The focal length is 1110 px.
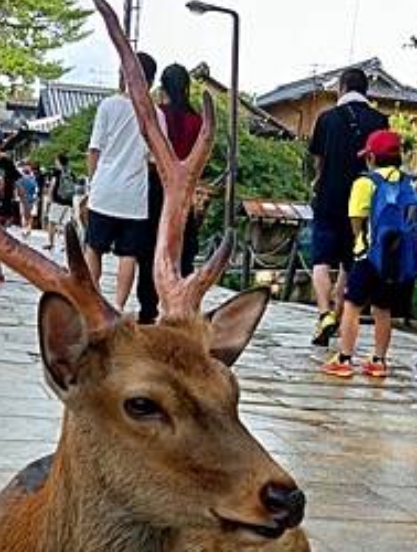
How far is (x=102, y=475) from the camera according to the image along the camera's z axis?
1925 mm

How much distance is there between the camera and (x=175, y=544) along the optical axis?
2.01 meters

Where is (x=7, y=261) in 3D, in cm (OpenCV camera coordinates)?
(-40, -3, 224)

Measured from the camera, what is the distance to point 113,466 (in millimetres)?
1908

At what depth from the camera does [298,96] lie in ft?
129

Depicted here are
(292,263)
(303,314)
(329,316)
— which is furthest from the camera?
(292,263)

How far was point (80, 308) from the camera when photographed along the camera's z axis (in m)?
2.07

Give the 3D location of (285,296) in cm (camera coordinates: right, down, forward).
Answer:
(108, 31, 1580)

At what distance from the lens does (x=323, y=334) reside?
29.4 feet

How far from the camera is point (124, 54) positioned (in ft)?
9.88

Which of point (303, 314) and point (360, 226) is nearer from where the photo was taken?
point (360, 226)

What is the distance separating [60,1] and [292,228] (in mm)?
33919

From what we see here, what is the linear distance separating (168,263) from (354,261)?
196 inches

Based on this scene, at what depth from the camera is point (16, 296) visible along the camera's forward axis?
37.9 feet

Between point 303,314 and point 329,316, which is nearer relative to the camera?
point 329,316

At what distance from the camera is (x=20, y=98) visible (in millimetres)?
63223

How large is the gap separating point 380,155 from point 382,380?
58.6 inches

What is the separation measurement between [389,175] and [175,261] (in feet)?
16.3

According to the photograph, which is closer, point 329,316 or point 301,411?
point 301,411

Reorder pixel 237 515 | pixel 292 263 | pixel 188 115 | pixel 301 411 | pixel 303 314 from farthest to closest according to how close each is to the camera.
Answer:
1. pixel 292 263
2. pixel 303 314
3. pixel 188 115
4. pixel 301 411
5. pixel 237 515

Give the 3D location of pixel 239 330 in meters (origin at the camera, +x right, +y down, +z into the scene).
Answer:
(0.06, 0.11, 2.35)

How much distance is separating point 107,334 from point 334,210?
20.6 feet

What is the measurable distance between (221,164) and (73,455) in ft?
65.5
